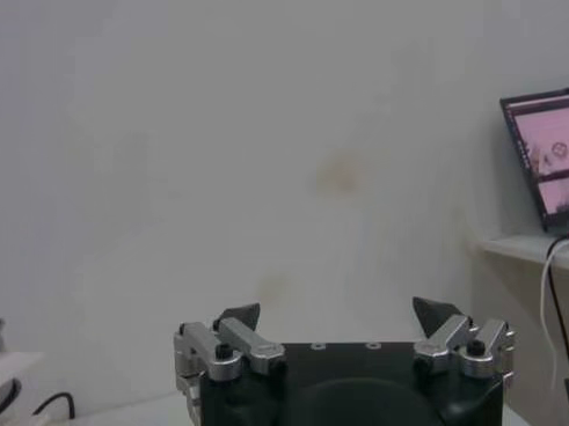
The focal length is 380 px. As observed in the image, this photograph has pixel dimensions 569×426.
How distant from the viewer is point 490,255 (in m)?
0.687

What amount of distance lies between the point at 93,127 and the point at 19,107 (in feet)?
0.366

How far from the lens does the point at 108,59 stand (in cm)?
63.4

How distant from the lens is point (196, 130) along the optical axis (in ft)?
2.126

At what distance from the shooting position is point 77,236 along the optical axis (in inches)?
25.69

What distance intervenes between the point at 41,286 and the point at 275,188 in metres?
0.417

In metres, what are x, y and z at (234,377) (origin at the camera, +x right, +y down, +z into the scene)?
(-0.019, 0.064, 0.148)

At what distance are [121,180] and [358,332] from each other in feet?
1.581

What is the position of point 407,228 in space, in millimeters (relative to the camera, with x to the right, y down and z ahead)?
(224, 28, 679)

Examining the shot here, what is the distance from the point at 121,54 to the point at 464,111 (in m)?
0.596

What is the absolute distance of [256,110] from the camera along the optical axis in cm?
65.2

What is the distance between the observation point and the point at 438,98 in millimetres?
675

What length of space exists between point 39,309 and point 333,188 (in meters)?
0.526

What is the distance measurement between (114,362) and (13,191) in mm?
320

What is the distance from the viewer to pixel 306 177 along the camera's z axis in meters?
0.663

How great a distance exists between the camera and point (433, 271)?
684mm

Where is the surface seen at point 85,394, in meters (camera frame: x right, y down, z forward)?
(-0.332, 0.304, 0.661)

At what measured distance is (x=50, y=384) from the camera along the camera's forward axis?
65.8 cm
